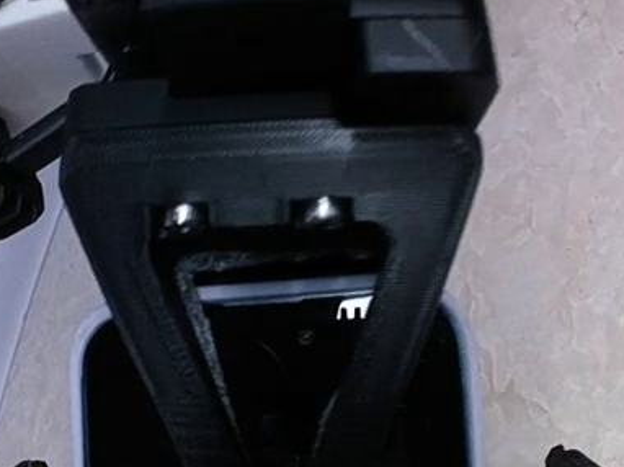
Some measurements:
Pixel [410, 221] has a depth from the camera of 0.083 metres.
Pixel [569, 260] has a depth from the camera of 0.276 metres.
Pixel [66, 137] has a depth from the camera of 0.086 metres.
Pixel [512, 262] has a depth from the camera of 0.295 metres.
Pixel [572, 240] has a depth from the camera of 0.279 metres.
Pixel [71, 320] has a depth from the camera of 0.511 metres.
